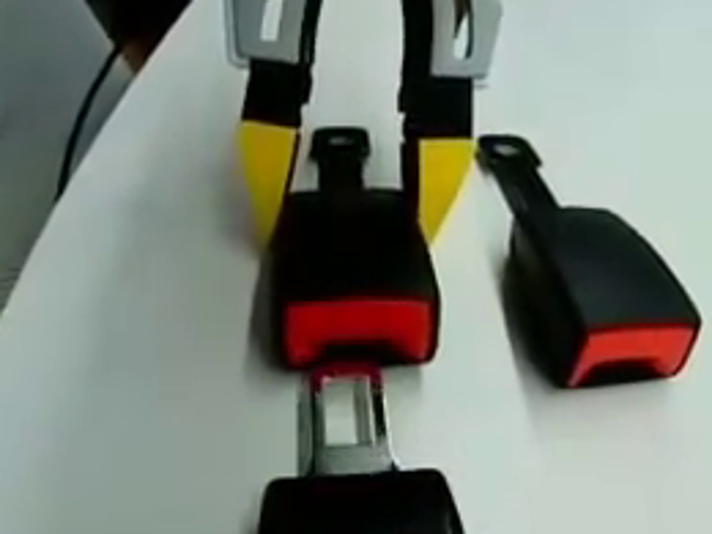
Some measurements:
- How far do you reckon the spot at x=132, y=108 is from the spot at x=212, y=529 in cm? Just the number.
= 27.3
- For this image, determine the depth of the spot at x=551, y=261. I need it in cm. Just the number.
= 18.8
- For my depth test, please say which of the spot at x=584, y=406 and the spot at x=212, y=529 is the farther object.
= spot at x=584, y=406
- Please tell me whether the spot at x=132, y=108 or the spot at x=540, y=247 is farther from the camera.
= spot at x=132, y=108
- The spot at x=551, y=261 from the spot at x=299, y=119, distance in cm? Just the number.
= 9.9
